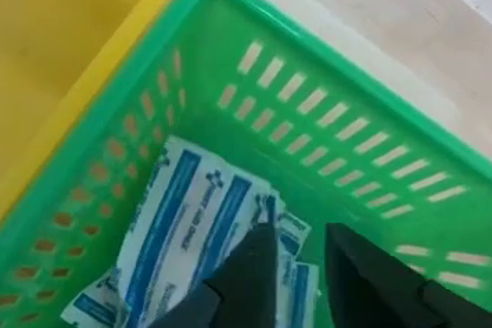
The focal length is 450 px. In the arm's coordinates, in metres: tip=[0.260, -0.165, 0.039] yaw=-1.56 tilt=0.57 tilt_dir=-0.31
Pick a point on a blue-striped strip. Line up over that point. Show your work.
Blue-striped strip: pixel (180, 180)
Where the gripper would land: (266, 252)
Gap right in the picture ≈ -0.031 m
Gap up in the picture ≈ 0.022 m
Picture right, in the arm's axes = (cos(yaw), sin(yaw)) = (cos(-1.56), sin(-1.56)) = (0.011, -1.000)
Picture up, in the arm's axes = (-sin(yaw), cos(yaw)) = (1.000, 0.011)
Move = gap right × picture right + gap up × picture up = -0.031 × (0.011, -1.000) + 0.022 × (1.000, 0.011) = (0.022, 0.031) m
Goal = tip + move = (0.260, -0.165) + (0.022, 0.031) = (0.282, -0.134) m
Distance to move = √(0.022² + 0.031²) = 0.038 m
Already lined up (within 0.02 m)? 0.038 ≥ 0.02, so no
